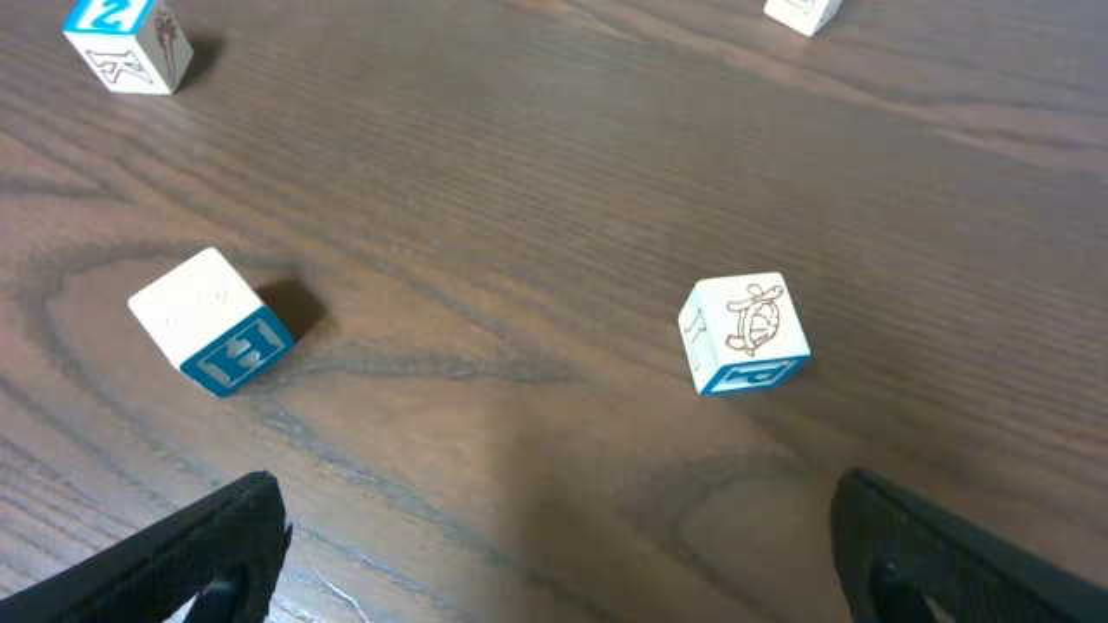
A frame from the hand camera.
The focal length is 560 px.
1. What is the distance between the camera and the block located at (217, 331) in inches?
6.6
